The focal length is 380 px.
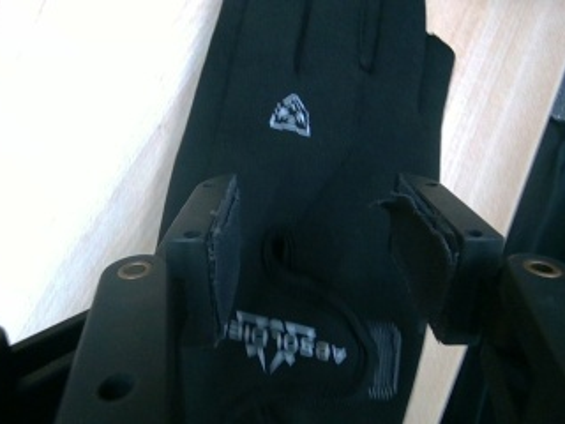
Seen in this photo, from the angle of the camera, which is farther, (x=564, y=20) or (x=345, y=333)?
(x=564, y=20)

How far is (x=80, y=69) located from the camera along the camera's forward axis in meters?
0.15

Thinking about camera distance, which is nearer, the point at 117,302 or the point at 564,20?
the point at 117,302

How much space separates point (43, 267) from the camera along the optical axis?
14.4 centimetres

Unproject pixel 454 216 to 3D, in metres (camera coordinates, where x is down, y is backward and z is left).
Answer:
(0.001, -0.084, -0.038)

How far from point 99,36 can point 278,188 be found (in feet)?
0.33

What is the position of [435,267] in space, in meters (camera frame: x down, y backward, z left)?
(0.012, -0.085, -0.034)

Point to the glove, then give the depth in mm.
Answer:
(306, 87), 150 mm

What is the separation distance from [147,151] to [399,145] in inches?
4.05

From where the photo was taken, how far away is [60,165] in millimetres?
149

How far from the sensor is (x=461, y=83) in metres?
0.18

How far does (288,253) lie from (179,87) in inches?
3.32

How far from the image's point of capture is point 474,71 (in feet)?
0.60

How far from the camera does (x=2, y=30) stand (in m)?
0.15

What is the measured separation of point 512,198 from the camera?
0.587 feet

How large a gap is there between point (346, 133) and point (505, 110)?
0.09m

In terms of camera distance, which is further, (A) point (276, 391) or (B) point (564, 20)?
(B) point (564, 20)

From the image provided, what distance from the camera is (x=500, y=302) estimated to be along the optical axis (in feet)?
0.24
